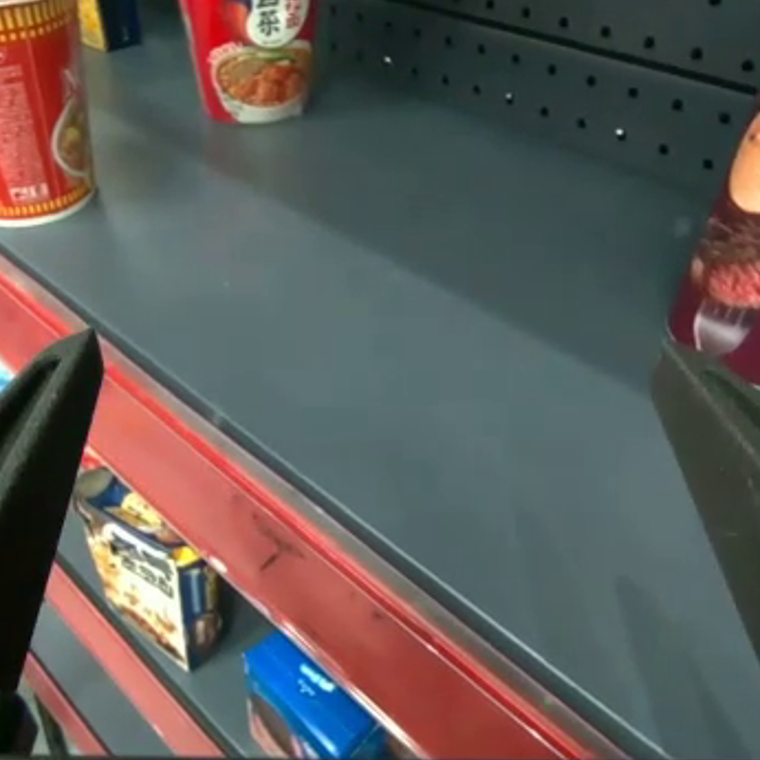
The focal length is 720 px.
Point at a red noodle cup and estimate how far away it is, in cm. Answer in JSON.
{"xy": [247, 16], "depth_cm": 40.2}
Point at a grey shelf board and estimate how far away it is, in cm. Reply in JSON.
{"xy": [384, 278], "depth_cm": 32.6}
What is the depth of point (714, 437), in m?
0.103
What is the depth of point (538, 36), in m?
0.414
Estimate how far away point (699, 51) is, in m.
0.361
